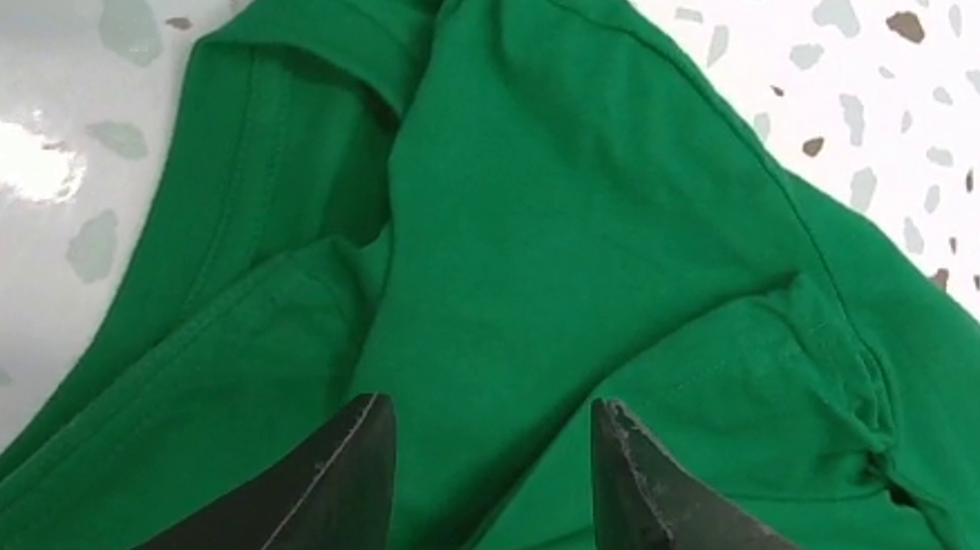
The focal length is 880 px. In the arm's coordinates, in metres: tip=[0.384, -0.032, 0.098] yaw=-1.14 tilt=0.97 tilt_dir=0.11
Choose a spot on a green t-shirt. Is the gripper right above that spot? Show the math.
Green t-shirt: pixel (571, 177)
Going straight down, the gripper lands at: (364, 386)
Gap right in the picture ≈ 0.059 m
Gap up in the picture ≈ 0.057 m
Picture right, in the arm's axes = (cos(yaw), sin(yaw)) = (cos(-1.14), sin(-1.14)) = (0.418, -0.909)
Picture up, in the arm's axes = (-sin(yaw), cos(yaw)) = (0.909, 0.418)
Move = gap right × picture right + gap up × picture up = 0.059 × (0.418, -0.909) + 0.057 × (0.909, 0.418) = (0.076, -0.030) m
Goal = tip + move = (0.384, -0.032) + (0.076, -0.030) = (0.460, -0.062) m
Distance to move = √(0.076² + (-0.030)²) = 0.082 m
Lined up (within 0.02 m)? 0.082 ≥ 0.02, so no
